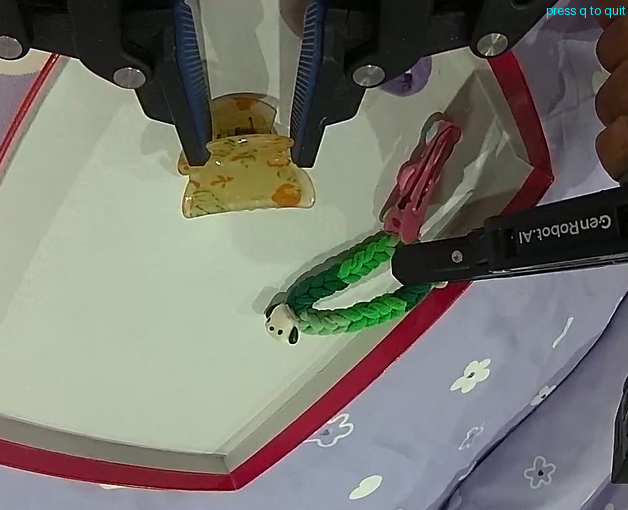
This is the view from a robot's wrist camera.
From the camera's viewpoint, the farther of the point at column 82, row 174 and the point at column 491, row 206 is the point at column 491, row 206.
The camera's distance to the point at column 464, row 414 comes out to 382 mm.
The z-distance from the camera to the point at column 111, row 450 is 202 mm.
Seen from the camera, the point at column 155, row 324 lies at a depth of 173 mm.
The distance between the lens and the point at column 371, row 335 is 239 mm.
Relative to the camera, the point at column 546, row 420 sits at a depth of 470 mm.
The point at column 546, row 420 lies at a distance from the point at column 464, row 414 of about 198 mm.
